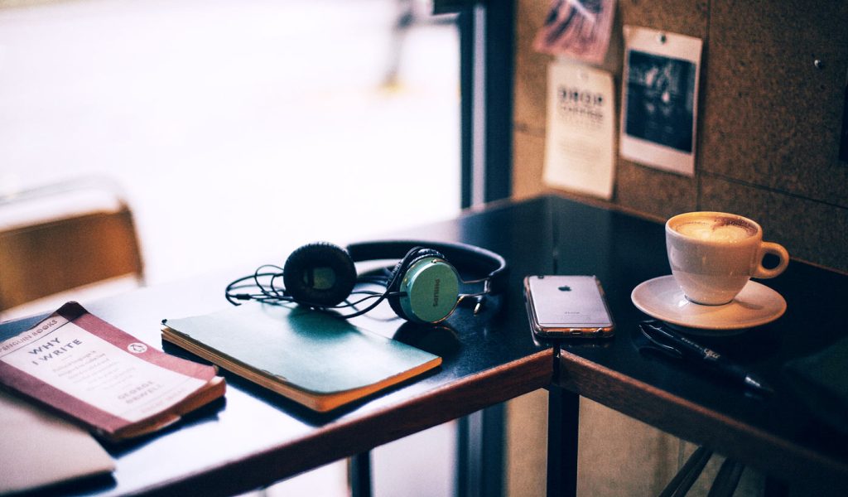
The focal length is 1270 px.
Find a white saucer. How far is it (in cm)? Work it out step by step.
Location: (708, 316)
Opposite edges: (633, 302), (782, 314)
Apparent size = √((782 − 633)² + (314 − 302)²) = 149 px
Physical size ≈ 12.7 cm
Distance = focal length × physical size ÷ apparent size = 1270 × 12.7 ÷ 149 = 108.2 cm
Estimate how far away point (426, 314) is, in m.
1.09
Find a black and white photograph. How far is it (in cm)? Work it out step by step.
Location: (659, 99)
Opposite edges: (657, 31), (661, 169)
Apparent size = √((661 − 657)² + (169 − 31)²) = 138 px
Physical size ≈ 14.4 cm
Distance = focal length × physical size ÷ apparent size = 1270 × 14.4 ÷ 138 = 132.5 cm
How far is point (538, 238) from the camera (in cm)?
132.0
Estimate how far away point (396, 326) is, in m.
1.11
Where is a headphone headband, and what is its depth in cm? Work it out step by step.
Location: (448, 250)
Opposite edges: (348, 245), (507, 267)
Apparent size = √((507 − 348)² + (267 − 245)²) = 161 px
Physical size ≈ 15.5 cm
Distance = focal length × physical size ÷ apparent size = 1270 × 15.5 ÷ 161 = 122.3 cm
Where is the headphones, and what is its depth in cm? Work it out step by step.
Location: (401, 284)
Opposite edges: (228, 287), (505, 274)
Apparent size = √((505 − 228)² + (287 − 274)²) = 277 px
Physical size ≈ 24.3 cm
Distance = focal length × physical size ÷ apparent size = 1270 × 24.3 ÷ 277 = 111.4 cm
